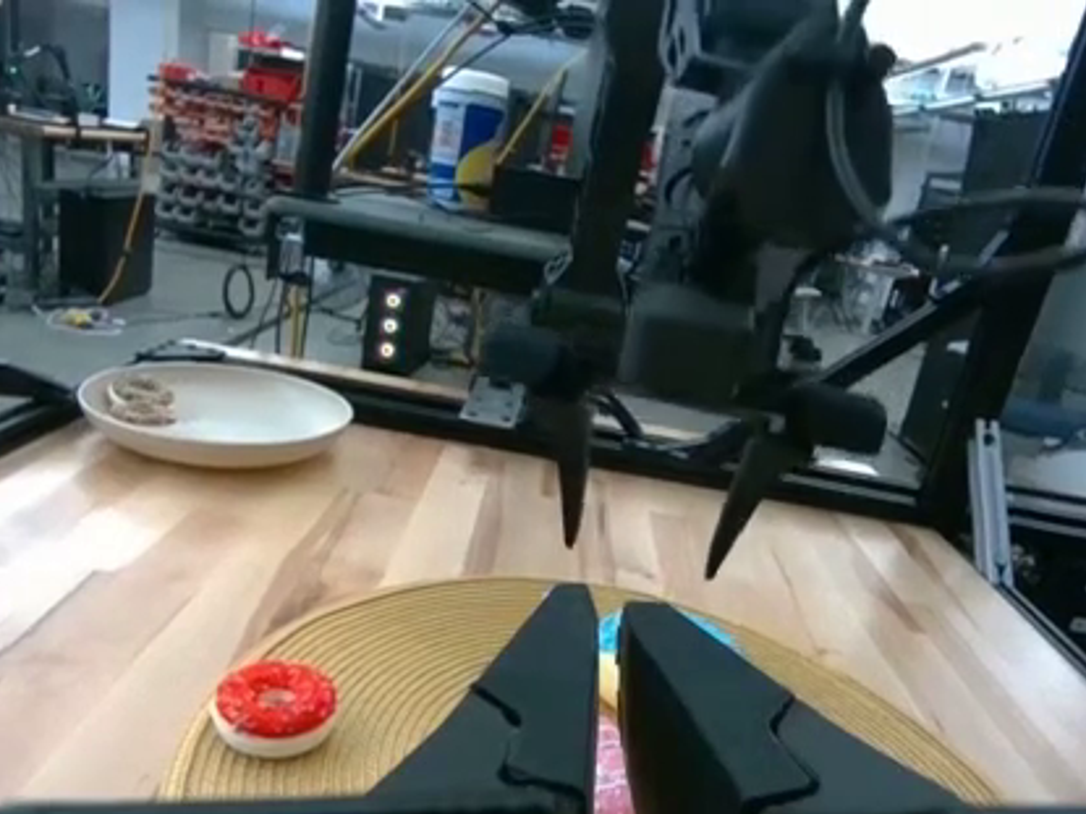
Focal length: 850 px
> If an object sitting exactly at the photo's centre swapped places with the red donut, which way would that object move, left or right?
left
> Would a gripper starting at the left edge of the image have more or less risk of hitting the red donut than one at the right edge?
more
> Turned upside down by a half turn, would the image show the white plate at 260,420 in its right half?
yes
